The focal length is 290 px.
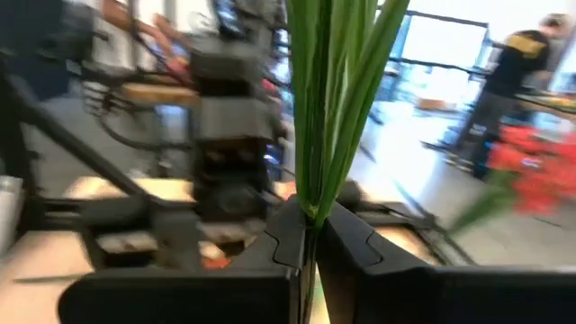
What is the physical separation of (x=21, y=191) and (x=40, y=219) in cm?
6.0

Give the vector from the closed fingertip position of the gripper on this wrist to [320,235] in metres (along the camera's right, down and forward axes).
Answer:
(0.000, 0.004, -0.023)

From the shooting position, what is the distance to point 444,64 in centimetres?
422.9

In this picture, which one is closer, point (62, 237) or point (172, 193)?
point (62, 237)

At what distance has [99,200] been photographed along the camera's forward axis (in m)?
0.18

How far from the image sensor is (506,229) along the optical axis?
7.294 feet

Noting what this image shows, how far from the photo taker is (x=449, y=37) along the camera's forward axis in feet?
13.44

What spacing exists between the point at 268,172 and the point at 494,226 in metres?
2.67

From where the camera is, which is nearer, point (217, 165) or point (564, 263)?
point (217, 165)

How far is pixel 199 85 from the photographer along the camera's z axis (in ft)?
0.71

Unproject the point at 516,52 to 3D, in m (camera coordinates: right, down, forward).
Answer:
(2.155, -0.988, 2.686)

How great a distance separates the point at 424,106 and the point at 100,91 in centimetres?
436.7

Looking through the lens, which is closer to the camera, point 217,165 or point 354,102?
point 354,102

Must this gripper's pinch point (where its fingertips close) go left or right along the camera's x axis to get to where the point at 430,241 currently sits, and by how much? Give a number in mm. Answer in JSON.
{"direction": "right", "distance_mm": 288}

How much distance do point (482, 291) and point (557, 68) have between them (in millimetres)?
3998

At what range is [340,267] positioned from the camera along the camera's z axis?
0.233 ft

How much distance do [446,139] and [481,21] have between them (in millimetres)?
1748

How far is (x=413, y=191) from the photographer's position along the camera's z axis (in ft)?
8.55

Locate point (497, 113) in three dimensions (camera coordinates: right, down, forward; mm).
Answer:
(2096, -443, 2851)

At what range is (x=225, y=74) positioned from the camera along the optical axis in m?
0.21

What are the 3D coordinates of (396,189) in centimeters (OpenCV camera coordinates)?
(99.4, 27.5, 260.4)

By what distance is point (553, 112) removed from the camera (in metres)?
2.56

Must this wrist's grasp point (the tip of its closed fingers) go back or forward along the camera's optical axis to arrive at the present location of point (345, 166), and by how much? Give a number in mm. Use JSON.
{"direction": "back", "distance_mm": 24}

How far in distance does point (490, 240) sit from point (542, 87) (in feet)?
6.07

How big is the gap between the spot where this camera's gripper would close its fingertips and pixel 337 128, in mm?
37

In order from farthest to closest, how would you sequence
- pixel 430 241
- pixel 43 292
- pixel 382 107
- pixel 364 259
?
pixel 382 107, pixel 430 241, pixel 43 292, pixel 364 259

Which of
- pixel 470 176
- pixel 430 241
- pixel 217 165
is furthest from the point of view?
pixel 470 176
